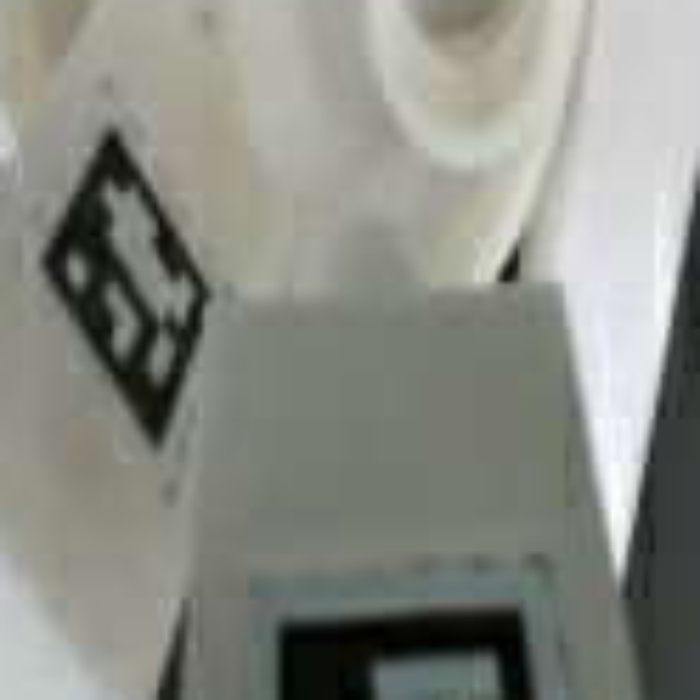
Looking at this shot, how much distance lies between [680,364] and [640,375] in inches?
1.43

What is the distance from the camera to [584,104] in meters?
0.14

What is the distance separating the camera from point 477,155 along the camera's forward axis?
0.15 meters

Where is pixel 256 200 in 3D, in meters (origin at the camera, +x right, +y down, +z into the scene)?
(-0.015, -0.013, 0.142)

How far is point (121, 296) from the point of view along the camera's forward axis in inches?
4.59

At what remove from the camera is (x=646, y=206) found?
5.81 inches

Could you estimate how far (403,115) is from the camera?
0.14m

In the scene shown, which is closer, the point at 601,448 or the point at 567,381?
the point at 567,381

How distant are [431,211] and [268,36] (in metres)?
0.04

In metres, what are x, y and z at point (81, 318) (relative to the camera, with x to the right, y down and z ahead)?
(-0.033, -0.002, 0.111)

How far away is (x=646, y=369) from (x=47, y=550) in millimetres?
103

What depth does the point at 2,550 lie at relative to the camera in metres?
0.10

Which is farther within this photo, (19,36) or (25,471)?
(19,36)

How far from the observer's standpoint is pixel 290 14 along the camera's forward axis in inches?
6.31

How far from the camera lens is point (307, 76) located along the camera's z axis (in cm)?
16.3

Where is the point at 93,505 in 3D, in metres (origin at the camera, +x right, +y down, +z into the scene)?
(-0.030, 0.010, 0.105)

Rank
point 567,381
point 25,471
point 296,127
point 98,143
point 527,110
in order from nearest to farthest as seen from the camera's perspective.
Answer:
point 567,381, point 25,471, point 98,143, point 527,110, point 296,127

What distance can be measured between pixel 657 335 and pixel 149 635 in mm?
93

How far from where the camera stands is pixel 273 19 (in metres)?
0.16

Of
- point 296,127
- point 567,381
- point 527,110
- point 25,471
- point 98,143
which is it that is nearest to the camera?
point 567,381

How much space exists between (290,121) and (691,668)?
121mm

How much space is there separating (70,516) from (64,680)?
1.0 cm

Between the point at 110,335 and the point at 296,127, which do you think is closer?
the point at 110,335
